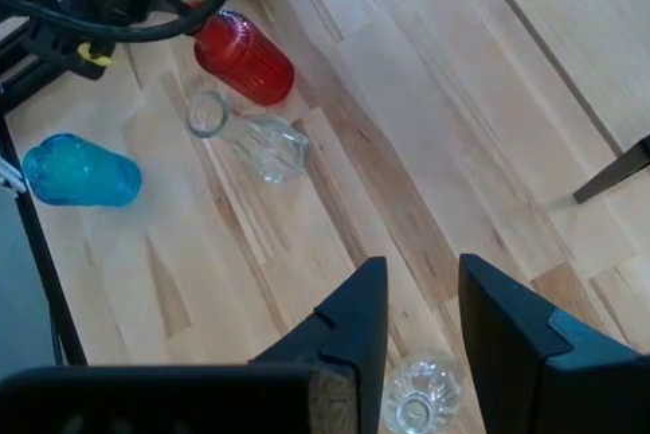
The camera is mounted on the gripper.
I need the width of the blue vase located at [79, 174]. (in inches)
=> 2.6 inches
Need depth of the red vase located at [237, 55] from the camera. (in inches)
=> 14.4 inches
